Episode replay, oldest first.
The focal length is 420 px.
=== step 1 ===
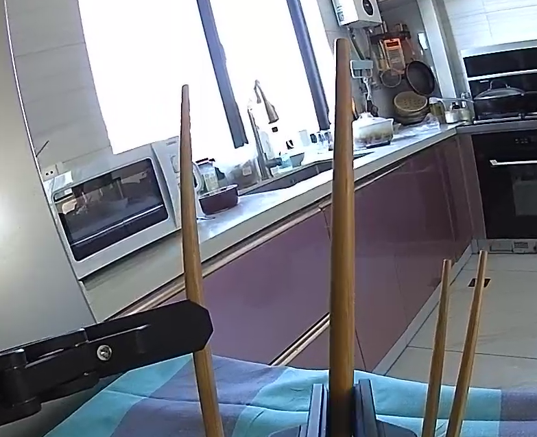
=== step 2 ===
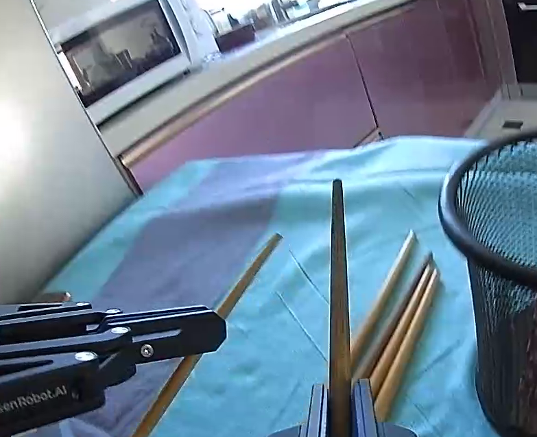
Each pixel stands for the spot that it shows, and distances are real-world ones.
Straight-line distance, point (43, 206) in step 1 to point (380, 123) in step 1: 178 centimeters.
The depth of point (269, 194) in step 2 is 37 centimeters.
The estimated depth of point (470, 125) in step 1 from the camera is 216 centimeters.
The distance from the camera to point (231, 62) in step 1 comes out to 200 centimeters.
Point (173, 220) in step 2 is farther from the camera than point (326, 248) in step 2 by 14 centimeters.
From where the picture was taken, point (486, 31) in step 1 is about 238 centimeters away.
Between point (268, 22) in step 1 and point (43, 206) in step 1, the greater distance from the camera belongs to point (268, 22) in step 1.
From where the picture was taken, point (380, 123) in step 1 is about 207 centimeters away.
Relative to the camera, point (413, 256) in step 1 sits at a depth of 175 centimeters.
